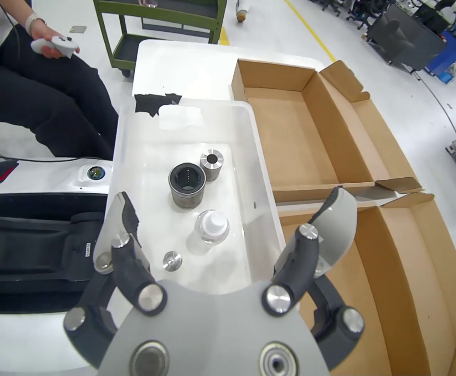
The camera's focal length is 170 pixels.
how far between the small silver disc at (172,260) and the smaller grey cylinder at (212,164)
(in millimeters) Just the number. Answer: 148
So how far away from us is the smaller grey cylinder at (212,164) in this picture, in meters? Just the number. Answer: 0.27
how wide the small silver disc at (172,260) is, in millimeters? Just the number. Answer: 24
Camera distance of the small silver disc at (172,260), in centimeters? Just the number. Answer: 21
